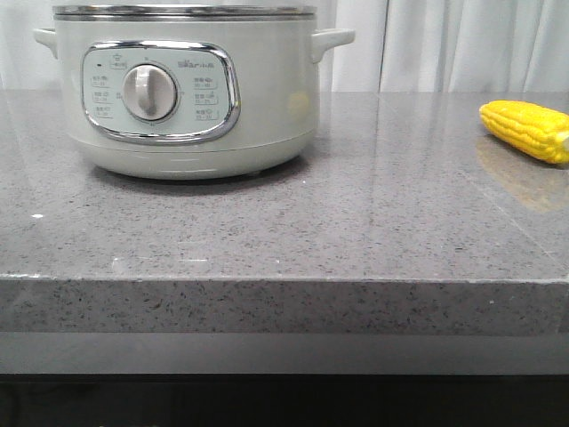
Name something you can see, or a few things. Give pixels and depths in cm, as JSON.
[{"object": "white curtain", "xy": [396, 46], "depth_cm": 80.1}]
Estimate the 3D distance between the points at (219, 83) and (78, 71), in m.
0.119
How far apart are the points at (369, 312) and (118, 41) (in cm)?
25.8
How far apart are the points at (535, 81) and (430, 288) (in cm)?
75.1
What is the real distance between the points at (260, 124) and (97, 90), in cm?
12.6
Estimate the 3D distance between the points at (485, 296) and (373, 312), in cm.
6.5
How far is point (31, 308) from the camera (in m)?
0.260
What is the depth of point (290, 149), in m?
0.388
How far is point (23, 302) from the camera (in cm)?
25.9
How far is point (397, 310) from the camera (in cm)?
25.9
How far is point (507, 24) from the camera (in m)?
0.806
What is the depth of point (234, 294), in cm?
25.6
